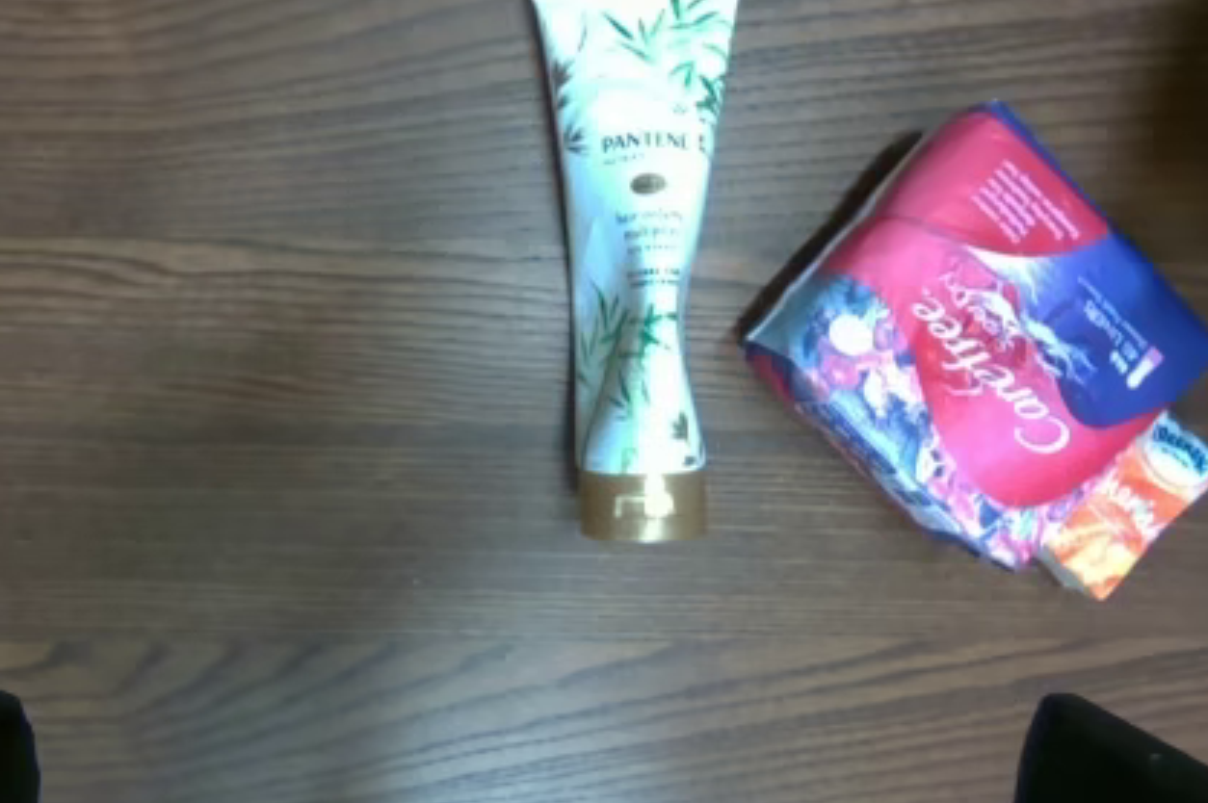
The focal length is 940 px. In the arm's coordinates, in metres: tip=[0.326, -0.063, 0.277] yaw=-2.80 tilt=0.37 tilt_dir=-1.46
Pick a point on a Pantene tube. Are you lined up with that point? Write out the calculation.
Pantene tube: at (637, 27)
Where the gripper would land: (442, 434)
Error right in the image: about 0.071 m
Error up in the image: about 0.153 m
Image right, in the arm's axes = (cos(yaw), sin(yaw)) = (cos(-2.80), sin(-2.80)) = (-0.942, -0.335)
Image up, in the arm's axes = (-sin(yaw), cos(yaw)) = (0.335, -0.942)
Move = error right * image right + error up * image up = 0.071 * (-0.942, -0.335) + 0.153 * (0.335, -0.942) = (-0.016, -0.168) m
Target = tip + move = (0.326, -0.063) + (-0.016, -0.168) = (0.310, -0.231) m
Distance to move = sqrt((-0.016)^2 + (-0.168)^2) = 0.169 m
Lined up (within 0.02 m)? 0.169 >= 0.02, so no
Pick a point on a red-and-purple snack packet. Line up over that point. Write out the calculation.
Red-and-purple snack packet: at (984, 342)
Where the gripper would land: (442, 434)
Error right in the image: about 0.186 m
Error up in the image: about 0.039 m
Image right, in the arm's axes = (cos(yaw), sin(yaw)) = (cos(-2.80), sin(-2.80)) = (-0.942, -0.335)
Image up, in the arm's axes = (-sin(yaw), cos(yaw)) = (0.335, -0.942)
Move = error right * image right + error up * image up = 0.186 * (-0.942, -0.335) + 0.039 * (0.335, -0.942) = (-0.162, -0.099) m
Target = tip + move = (0.326, -0.063) + (-0.162, -0.099) = (0.164, -0.162) m
Distance to move = sqrt((-0.162)^2 + (-0.099)^2) = 0.190 m
Lined up to begin with (within 0.02 m)? 0.190 >= 0.02, so no
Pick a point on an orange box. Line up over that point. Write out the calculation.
Orange box: at (1163, 472)
Where the gripper would land: (442, 434)
Error right in the image: about 0.276 m
Error up in the image: about -0.011 m
Image right, in the arm's axes = (cos(yaw), sin(yaw)) = (cos(-2.80), sin(-2.80)) = (-0.942, -0.335)
Image up, in the arm's axes = (-sin(yaw), cos(yaw)) = (0.335, -0.942)
Move = error right * image right + error up * image up = 0.276 * (-0.942, -0.335) + (-0.011) * (0.335, -0.942) = (-0.264, -0.082) m
Target = tip + move = (0.326, -0.063) + (-0.264, -0.082) = (0.062, -0.145) m
Distance to move = sqrt((-0.264)^2 + (-0.082)^2) = 0.276 m
Lined up to begin with (within 0.02 m)? 0.276 >= 0.02, so no
